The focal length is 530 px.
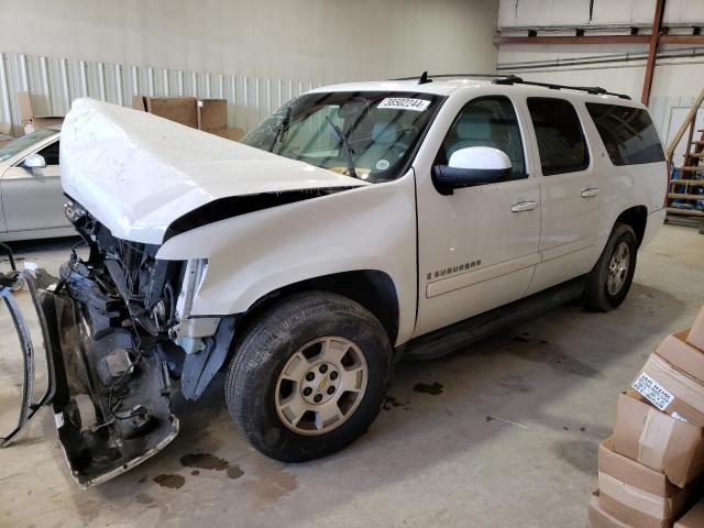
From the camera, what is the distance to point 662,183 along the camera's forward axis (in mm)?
4617

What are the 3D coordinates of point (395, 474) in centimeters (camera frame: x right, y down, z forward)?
(19, 95, 238)

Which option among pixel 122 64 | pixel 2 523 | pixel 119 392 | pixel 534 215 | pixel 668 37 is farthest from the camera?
pixel 668 37

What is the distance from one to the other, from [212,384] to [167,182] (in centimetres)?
148

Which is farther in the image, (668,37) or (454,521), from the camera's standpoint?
(668,37)

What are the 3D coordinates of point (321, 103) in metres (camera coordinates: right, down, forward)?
(-0.19, -1.01, 3.36)

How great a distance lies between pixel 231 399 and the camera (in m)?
2.20

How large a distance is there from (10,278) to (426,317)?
210cm

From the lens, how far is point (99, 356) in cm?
271

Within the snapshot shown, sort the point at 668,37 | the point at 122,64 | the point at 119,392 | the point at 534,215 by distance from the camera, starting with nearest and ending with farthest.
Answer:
the point at 119,392 → the point at 534,215 → the point at 122,64 → the point at 668,37

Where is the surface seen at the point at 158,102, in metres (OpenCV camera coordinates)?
(-2.90, -2.42, 7.99)

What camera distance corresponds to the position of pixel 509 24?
13.6 metres

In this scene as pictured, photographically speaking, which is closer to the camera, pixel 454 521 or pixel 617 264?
pixel 454 521

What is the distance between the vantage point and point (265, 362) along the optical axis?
2154 millimetres

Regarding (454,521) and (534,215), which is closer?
(454,521)

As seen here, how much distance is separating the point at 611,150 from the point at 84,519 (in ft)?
13.0

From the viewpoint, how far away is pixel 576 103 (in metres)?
3.73

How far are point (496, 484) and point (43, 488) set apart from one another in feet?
6.38

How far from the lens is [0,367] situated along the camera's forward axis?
10.8ft

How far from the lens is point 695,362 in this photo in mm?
1765

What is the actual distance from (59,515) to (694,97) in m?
12.6

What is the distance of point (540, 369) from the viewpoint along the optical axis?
3.49 metres

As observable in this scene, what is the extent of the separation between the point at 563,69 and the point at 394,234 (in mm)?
12174
